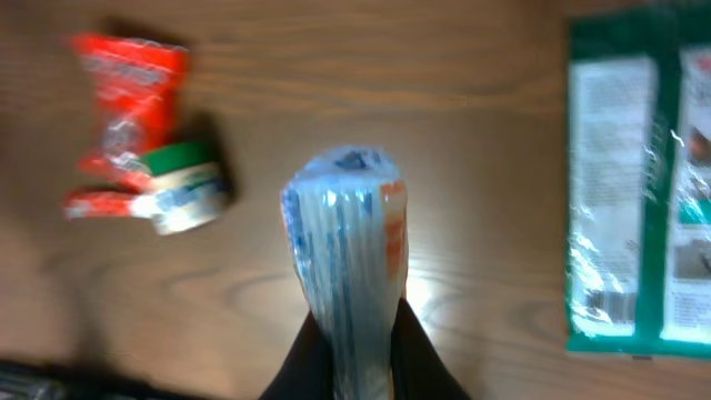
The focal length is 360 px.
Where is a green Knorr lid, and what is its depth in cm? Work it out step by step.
Position in the image: (173, 157)
Opposite edges: (147, 165), (210, 148)
Span in the image = √((210 - 147)² + (165 - 148)²) = 65 px
Physical span ≈ 6.4 cm
Distance from the camera = focal length · physical span / span in the image = 360 · 6.4 / 65 = 35.4 cm
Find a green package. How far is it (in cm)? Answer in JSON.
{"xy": [638, 261], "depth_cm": 30.5}
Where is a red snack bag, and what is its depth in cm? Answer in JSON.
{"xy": [137, 67], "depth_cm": 36.1}
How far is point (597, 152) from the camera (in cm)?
29.4
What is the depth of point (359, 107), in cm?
34.4
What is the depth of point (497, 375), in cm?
37.8
